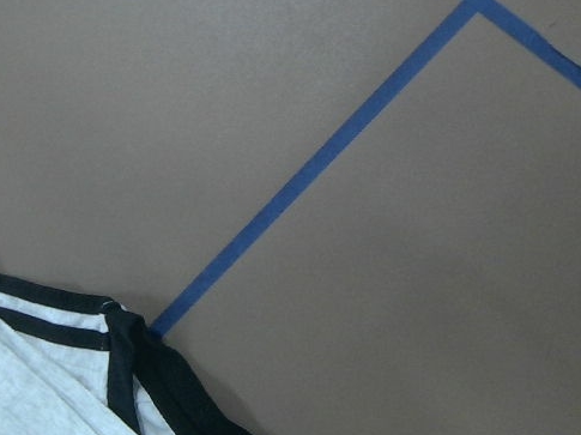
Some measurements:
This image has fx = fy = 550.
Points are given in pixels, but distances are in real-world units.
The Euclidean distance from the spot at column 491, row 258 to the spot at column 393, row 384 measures 3.1 inches.
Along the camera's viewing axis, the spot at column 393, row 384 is 11.3 inches out.
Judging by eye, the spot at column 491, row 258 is 11.1 inches from the camera.
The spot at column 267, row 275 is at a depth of 12.0 inches.
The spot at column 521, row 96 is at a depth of 11.3 inches.
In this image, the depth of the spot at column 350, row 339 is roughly 11.5 inches.
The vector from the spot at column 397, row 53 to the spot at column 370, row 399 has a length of 7.2 inches.
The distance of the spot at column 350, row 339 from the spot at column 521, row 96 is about 6.0 inches.
